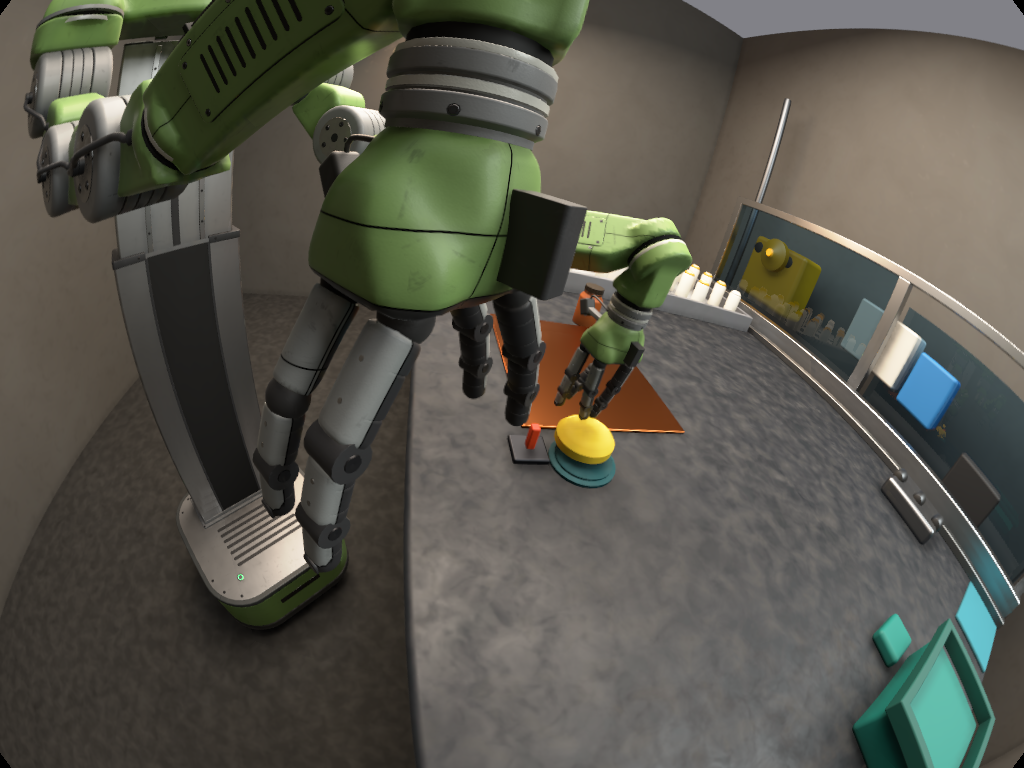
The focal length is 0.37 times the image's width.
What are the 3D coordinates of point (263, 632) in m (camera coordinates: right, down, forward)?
(-0.738, 0.738, 0.788)

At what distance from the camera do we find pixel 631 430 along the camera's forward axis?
0.698 metres

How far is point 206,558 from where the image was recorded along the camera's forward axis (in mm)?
705

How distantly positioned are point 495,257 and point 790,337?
1.813 meters

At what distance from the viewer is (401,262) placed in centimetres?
9.6

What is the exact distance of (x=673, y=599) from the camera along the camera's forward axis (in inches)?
16.23

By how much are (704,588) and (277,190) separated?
9.846 feet

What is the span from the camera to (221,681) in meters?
0.606

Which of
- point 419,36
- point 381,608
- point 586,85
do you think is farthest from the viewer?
point 586,85

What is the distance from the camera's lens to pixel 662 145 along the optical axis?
2.334m

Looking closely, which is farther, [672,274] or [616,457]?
[616,457]

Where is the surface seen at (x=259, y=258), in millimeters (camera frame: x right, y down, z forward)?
(-1894, -941, 2311)

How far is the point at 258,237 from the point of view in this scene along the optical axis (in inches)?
87.41

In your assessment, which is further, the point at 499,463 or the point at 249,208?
the point at 249,208

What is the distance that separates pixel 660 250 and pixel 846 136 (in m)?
2.309

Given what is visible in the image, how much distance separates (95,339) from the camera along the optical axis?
1.009 metres

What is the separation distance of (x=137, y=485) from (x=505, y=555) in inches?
63.49

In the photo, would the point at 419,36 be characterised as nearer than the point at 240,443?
Yes

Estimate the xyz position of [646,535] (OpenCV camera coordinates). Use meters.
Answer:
(0.195, 0.220, 0.500)

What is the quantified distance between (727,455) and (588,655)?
54.6 cm

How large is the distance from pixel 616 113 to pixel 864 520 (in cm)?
275.0

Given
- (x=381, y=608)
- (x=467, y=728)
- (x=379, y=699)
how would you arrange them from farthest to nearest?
1. (x=381, y=608)
2. (x=379, y=699)
3. (x=467, y=728)

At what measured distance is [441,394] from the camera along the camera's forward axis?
0.673 meters
